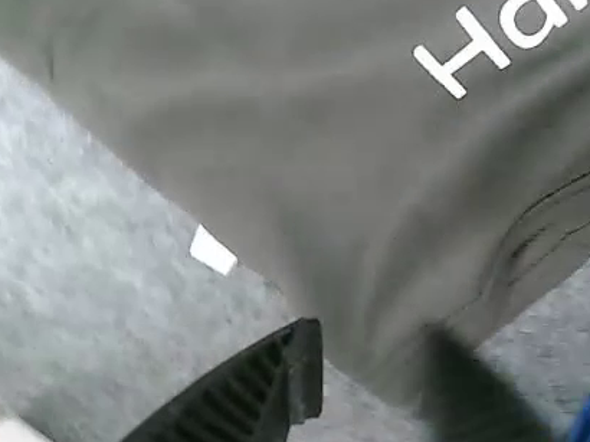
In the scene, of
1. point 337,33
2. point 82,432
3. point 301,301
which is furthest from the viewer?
point 82,432

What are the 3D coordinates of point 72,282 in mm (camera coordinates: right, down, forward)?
(-73, 21, 224)

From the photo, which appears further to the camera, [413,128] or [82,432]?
[82,432]

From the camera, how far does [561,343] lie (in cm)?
20.5

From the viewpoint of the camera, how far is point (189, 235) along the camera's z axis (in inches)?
8.25

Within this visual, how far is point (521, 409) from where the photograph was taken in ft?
0.332

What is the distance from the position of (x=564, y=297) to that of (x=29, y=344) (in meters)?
0.182

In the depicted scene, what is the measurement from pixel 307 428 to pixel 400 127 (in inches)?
4.67

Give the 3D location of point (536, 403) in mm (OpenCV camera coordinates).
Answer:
(83, 63, 217)

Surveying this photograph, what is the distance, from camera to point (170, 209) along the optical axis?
20.7cm

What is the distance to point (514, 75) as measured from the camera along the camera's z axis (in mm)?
171

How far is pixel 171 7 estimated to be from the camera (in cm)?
18.1

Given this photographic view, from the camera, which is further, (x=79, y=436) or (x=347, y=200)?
(x=79, y=436)

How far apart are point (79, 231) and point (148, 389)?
6.3cm

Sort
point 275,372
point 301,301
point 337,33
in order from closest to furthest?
point 275,372 → point 337,33 → point 301,301

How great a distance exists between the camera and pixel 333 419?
0.766 feet

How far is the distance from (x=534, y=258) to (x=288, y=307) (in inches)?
3.18

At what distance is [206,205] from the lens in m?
0.204

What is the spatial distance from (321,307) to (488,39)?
0.098 m

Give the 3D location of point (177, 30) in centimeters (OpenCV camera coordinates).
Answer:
(-3.2, -5.2, 18.3)

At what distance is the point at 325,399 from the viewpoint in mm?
230

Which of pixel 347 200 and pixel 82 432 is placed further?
pixel 82 432
